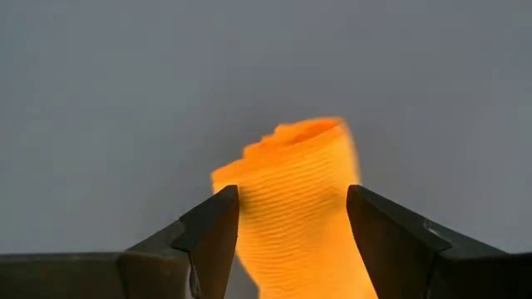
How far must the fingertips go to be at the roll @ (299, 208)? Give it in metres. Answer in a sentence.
The distance from the fingertips to the roll @ (299, 208) is 0.007 m.
